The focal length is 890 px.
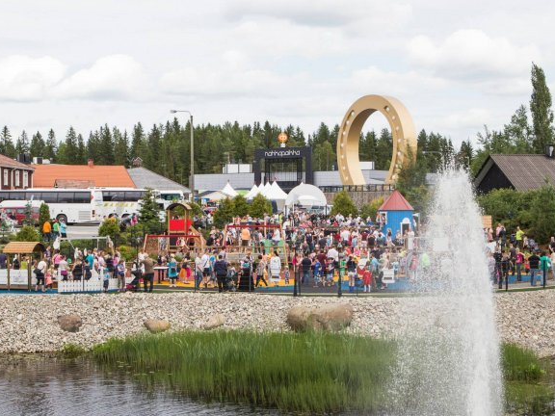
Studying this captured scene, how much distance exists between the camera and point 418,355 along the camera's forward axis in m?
22.3

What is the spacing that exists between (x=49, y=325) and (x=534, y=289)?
55.6 feet

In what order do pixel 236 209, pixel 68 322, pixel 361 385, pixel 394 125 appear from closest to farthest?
pixel 361 385 < pixel 68 322 < pixel 236 209 < pixel 394 125

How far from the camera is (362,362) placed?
815 inches

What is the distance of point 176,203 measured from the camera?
134 ft

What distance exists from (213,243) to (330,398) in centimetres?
2060

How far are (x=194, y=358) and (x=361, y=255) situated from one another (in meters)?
13.1

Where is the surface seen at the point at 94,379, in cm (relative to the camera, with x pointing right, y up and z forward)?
(-473, -445, 2287)

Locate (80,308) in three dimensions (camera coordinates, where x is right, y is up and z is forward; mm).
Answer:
(-6547, -3347, 29346)

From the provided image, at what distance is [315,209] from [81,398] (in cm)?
4778

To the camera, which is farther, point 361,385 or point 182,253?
point 182,253

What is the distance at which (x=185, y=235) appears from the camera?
3799 centimetres

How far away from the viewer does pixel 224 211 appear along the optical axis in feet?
174

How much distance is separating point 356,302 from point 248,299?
12.0ft

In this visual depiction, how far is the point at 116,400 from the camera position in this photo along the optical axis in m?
20.6

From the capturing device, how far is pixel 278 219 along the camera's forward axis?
153ft

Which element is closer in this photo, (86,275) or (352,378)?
(352,378)

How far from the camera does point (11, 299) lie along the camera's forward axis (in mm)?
30066

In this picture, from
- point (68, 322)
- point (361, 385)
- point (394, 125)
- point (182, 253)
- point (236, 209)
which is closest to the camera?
point (361, 385)

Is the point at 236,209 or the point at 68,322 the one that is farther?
the point at 236,209

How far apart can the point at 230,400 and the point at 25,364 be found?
7.66m

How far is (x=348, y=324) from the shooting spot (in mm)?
26482

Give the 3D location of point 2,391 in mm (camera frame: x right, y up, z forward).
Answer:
(-6717, -4484, 21509)
